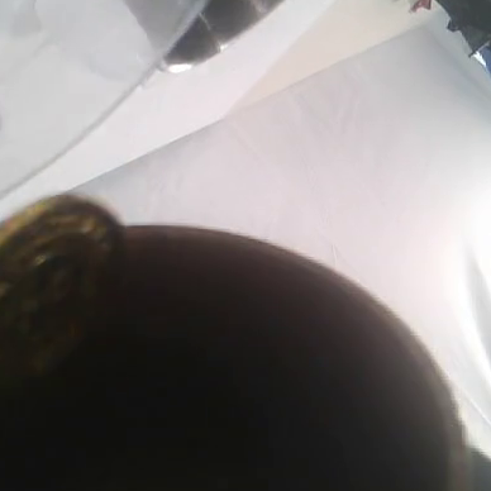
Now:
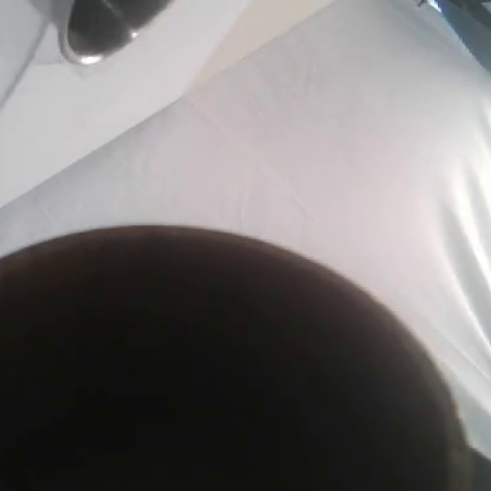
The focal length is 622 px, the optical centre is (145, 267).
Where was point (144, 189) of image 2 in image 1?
[175, 204]
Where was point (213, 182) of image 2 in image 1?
[243, 206]
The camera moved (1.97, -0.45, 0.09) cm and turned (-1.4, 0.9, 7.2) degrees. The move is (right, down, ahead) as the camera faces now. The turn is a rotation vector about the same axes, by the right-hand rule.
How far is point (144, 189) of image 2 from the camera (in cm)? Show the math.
Match in image 1: (175, 204)
Lens distortion: small
With the camera's turn undone = (175, 204) rotated by (1.4, -0.9, -7.2) degrees = (156, 186)
Parallax in x = 156 − 144 = 12 px
Pixels from centre = 156 − 145 = 11 px
Depth = (focal length × move right − pixels from centre × move ahead) / parallax = (622 × 1.97 − 11 × 0.09) / 12 = (1225.34 − 0.99) / 12 = 1224.35 / 12 = 102.0 cm
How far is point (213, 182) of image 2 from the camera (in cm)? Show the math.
Match in image 1: (243, 206)
Lens distortion: small
With the camera's turn undone = (243, 206) rotated by (1.4, -0.9, -7.2) degrees = (224, 180)
Parallax in x = 224 − 213 = 11 px
Pixels from centre = 224 − 145 = 79 px
Depth = (focal length × move right − pixels from centre × move ahead) / parallax = (622 × 1.97 − 79 × 0.09) / 11 = (1225.34 − 7.11) / 11 = 1218.23 / 11 = 110.7 cm
